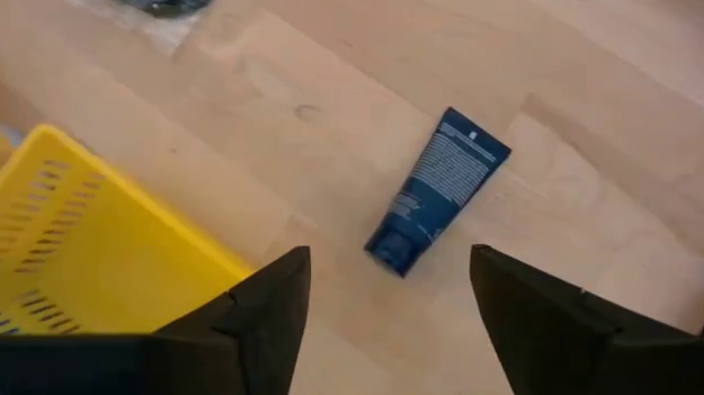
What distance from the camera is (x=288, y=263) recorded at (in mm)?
90

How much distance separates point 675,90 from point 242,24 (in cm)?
26.5

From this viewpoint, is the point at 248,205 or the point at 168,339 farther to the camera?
the point at 248,205

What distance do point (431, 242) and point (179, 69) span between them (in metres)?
0.19

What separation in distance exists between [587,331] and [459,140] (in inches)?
6.47

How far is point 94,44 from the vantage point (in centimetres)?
24.3

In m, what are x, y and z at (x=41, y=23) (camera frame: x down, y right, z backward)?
(-0.118, -0.210, -0.247)

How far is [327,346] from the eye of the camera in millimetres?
217

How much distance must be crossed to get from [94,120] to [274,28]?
0.437ft

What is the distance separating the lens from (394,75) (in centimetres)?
22.5

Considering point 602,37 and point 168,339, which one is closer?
point 168,339

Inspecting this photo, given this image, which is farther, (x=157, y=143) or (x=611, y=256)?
(x=157, y=143)

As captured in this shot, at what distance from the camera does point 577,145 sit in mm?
213

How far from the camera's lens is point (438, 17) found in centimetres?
22.5

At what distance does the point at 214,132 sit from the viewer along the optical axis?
0.762ft

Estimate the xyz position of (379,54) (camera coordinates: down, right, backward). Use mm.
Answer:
(-89, 17, -227)

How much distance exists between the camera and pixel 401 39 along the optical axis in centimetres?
22.6

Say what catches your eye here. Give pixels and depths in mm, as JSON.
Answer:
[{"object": "dark blue tube", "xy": [435, 187], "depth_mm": 205}]
